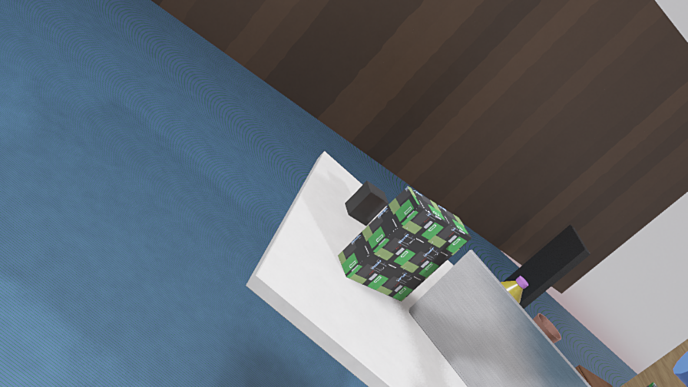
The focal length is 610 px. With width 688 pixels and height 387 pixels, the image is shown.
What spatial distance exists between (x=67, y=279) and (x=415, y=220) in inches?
50.17

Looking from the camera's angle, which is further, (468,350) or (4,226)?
(4,226)

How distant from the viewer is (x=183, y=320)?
84.42 inches

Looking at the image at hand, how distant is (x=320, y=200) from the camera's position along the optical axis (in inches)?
55.05

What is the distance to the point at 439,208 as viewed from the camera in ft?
4.020

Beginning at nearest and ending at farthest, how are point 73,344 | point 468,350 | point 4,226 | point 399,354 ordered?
point 399,354
point 468,350
point 73,344
point 4,226

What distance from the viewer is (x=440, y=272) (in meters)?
1.622

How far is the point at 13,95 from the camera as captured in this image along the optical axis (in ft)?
7.871

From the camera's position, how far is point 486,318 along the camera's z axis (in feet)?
3.879

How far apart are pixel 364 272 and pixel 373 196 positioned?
0.895ft

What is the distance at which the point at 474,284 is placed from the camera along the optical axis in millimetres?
1189

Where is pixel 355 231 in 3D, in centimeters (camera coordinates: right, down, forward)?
(2.8, 8.8, 141.3)

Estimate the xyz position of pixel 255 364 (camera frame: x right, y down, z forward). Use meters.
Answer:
(-0.328, 0.632, 2.246)

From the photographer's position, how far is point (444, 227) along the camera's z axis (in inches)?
46.92

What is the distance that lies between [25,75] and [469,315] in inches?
87.16

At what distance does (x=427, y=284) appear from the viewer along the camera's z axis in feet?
4.882

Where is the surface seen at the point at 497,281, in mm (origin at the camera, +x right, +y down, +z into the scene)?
(292, 168, 1159)

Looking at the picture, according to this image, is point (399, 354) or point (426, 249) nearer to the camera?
point (399, 354)

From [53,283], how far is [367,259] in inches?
45.69

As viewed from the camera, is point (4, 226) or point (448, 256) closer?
point (448, 256)

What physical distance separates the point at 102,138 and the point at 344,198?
5.041 feet

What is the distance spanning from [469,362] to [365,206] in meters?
0.433

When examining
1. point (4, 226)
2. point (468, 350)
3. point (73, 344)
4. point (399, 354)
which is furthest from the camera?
point (4, 226)
